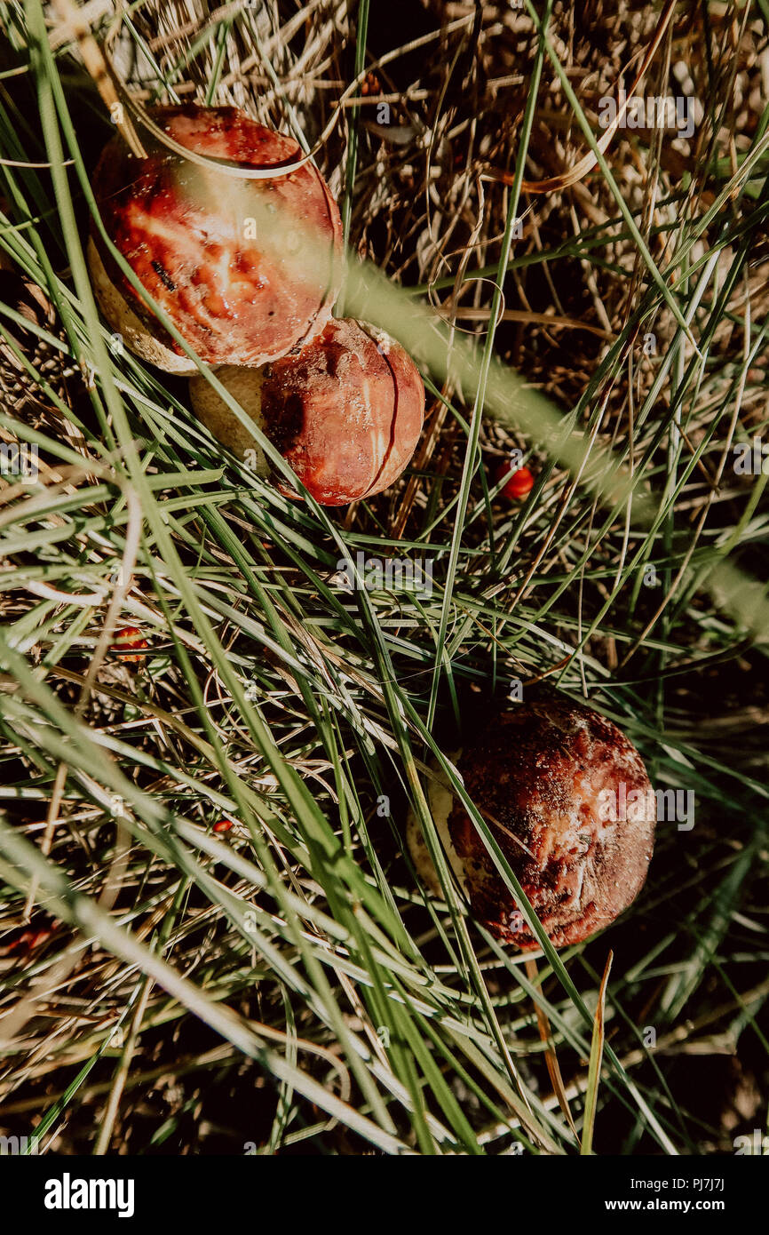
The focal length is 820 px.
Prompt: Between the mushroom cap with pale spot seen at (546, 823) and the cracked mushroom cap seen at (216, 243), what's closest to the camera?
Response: The nearer one is the cracked mushroom cap.

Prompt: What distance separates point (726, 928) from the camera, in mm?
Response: Close to 248 mm.

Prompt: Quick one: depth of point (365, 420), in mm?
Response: Around 186 mm.

